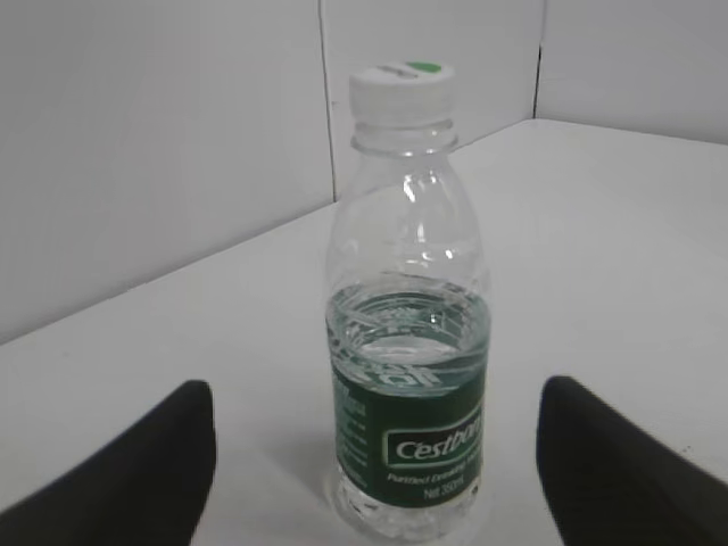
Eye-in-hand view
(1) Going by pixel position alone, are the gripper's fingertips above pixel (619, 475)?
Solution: yes
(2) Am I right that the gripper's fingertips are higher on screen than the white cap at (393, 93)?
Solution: no
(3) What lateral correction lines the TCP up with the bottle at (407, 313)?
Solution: right 0.011 meters
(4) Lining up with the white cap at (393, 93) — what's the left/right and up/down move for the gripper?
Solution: right 0.005 meters and up 0.062 meters
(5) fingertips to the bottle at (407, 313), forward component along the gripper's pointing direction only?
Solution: about 0.067 meters
